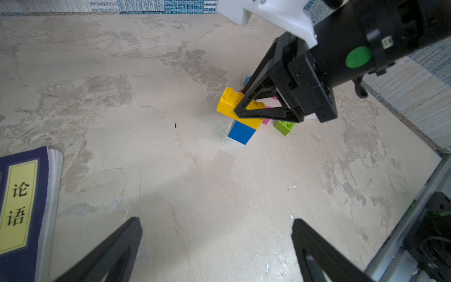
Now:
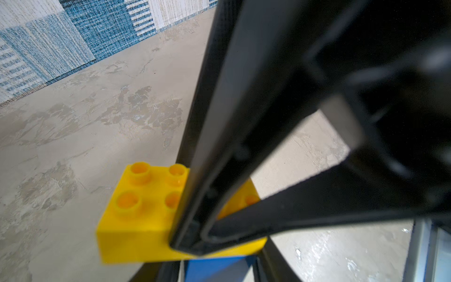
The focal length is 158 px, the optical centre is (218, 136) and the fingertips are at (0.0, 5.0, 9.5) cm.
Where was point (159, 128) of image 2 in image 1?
[205, 85]
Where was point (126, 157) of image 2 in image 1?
[175, 94]
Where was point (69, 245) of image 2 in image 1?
[118, 134]
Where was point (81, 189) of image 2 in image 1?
[134, 101]
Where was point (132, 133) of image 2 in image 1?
[183, 79]
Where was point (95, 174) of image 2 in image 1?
[147, 95]
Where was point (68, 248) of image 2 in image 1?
[117, 136]
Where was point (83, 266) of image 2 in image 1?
[126, 152]
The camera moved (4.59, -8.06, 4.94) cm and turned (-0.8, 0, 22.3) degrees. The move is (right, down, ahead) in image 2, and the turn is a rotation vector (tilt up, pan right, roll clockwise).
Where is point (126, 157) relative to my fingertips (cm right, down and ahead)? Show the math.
In image 1: (175, 94)
Lens distortion: small, but non-square pixels can throw off triangulation
Estimated depth ~ 27.6 cm
Right of the camera ~ -16.0 cm
Down from the camera ~ 3.4 cm
Offset = (right, down, depth) - fingertips = (-16.0, 3.4, 27.6) - (0.0, 5.0, 9.5) = (-16.0, -1.6, 18.1) cm
Between the fingers? no
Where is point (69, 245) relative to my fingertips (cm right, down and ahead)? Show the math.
In image 1: (118, 134)
Lens distortion: small, but non-square pixels can throw off triangulation
Estimated depth ~ 21.0 cm
Right of the camera ~ -19.8 cm
Down from the camera ~ 13.7 cm
Offset = (right, down, depth) - fingertips = (-19.8, 13.7, 21.0) - (0.0, 5.0, 9.5) = (-19.8, 8.7, 11.5) cm
Between the fingers? no
